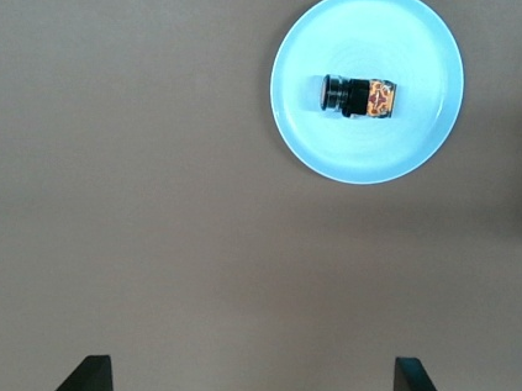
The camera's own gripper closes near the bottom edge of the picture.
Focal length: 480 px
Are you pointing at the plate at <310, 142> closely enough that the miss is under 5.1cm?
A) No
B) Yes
A)
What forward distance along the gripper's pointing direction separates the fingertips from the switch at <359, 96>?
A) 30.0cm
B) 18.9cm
A)
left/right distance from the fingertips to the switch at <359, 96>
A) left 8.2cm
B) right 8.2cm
B)
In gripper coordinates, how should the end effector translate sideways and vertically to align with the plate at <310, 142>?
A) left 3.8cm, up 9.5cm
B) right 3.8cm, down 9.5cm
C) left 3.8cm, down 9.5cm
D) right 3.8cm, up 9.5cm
D)
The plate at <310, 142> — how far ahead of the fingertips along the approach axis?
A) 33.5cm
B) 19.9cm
A)
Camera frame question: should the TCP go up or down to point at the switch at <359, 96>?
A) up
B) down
A)
